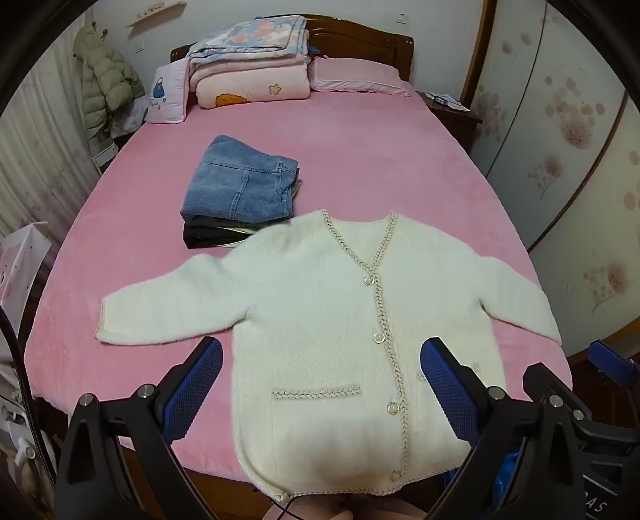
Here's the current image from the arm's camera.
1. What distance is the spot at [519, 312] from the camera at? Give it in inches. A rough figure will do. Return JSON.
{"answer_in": 18}
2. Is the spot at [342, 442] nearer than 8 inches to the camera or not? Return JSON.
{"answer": false}
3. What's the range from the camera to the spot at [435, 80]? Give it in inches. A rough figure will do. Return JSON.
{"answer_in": 55}
